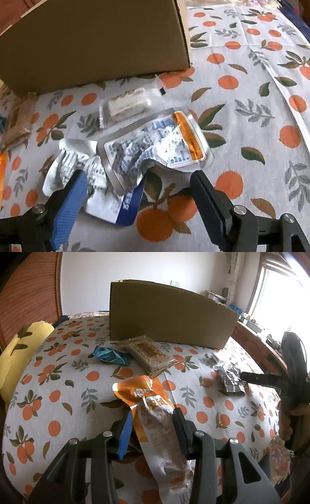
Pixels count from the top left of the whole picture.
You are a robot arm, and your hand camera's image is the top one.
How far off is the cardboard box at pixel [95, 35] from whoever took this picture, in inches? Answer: 6.4
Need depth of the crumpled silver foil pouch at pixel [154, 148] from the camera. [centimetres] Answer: 13.0
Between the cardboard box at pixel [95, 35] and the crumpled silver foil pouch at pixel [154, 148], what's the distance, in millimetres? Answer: 126
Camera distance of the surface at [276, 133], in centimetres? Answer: 12.6
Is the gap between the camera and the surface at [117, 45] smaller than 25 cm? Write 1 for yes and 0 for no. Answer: 1
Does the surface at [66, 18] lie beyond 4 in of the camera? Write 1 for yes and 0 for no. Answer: 1
